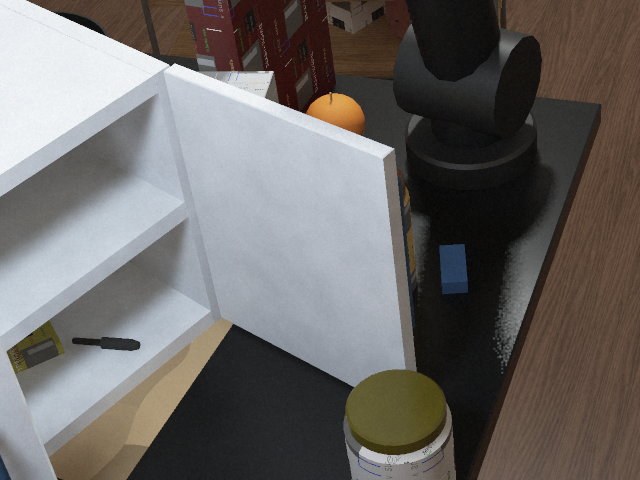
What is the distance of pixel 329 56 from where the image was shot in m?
1.48

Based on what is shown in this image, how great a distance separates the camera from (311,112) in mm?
1384

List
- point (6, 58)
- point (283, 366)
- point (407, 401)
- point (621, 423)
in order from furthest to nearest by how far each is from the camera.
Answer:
point (621, 423) → point (283, 366) → point (6, 58) → point (407, 401)

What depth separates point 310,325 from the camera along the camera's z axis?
1.13m

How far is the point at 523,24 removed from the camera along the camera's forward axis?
108.94 inches

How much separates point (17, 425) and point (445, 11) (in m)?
0.56

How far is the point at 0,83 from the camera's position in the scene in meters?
1.06

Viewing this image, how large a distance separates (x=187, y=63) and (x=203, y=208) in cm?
49.9

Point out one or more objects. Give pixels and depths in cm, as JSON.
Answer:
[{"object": "plug", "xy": [109, 343], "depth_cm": 118.7}, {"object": "block", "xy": [453, 269], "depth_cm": 122.7}]

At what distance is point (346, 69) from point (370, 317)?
3.802 ft

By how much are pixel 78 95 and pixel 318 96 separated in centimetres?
48.7

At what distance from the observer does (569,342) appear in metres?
2.04

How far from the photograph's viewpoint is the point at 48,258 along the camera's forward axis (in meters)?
1.09

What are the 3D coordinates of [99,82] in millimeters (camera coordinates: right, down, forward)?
(-181, -129, 1044)

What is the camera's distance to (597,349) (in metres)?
2.03

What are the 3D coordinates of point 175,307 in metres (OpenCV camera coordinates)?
(-0.139, 0.065, 1.228)

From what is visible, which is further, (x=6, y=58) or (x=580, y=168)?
(x=580, y=168)

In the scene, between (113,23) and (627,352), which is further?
(113,23)
